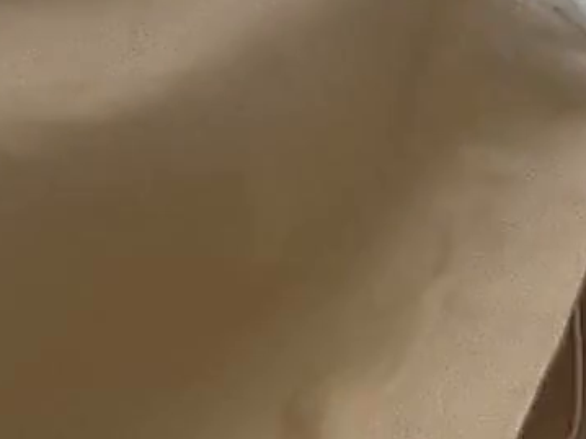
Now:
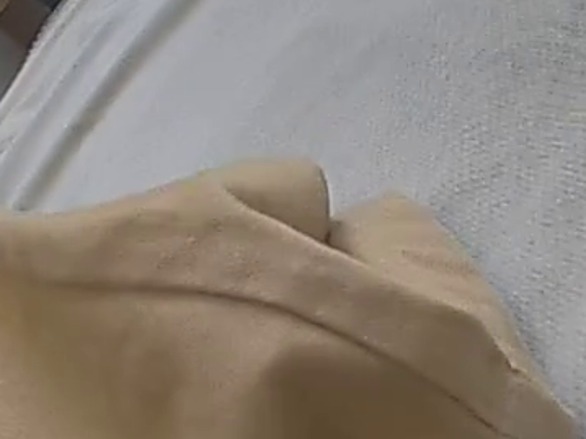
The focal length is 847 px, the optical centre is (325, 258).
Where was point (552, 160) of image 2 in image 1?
out of view
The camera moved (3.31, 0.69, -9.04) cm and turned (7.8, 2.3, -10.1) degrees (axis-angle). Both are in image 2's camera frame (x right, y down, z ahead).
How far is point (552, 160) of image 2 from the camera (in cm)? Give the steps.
Match in image 1: out of view, so can't triangulate
Depth ≈ 18.7 cm
